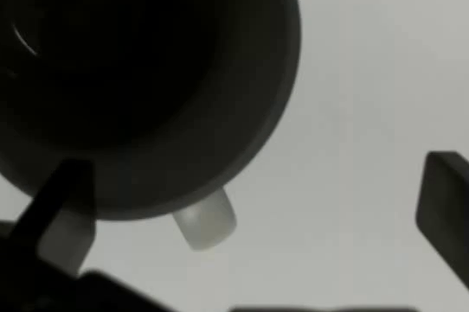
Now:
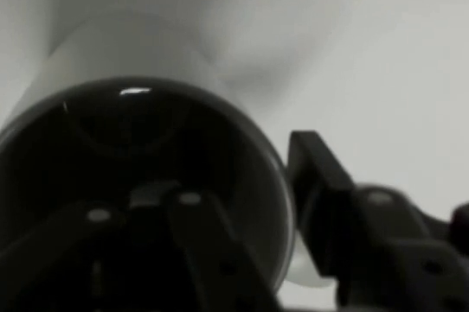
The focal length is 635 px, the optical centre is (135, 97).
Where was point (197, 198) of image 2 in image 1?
on the gripper
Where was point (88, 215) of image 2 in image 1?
on the gripper
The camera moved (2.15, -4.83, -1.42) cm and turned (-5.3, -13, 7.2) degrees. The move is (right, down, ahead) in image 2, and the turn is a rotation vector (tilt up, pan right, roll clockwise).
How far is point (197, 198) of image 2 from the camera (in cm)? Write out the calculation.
In image 1: it moves with the camera, so can't triangulate
Depth by eye ≈ 12.8 cm
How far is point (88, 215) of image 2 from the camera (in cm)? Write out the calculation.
In image 1: it moves with the camera, so can't triangulate
Depth by eye ≈ 12.0 cm
